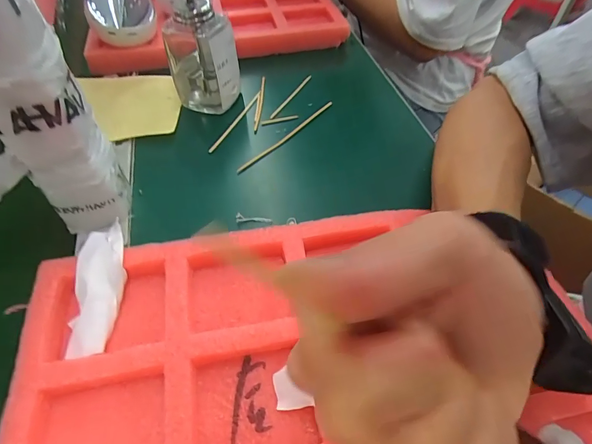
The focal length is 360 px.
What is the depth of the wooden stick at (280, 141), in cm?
37.3
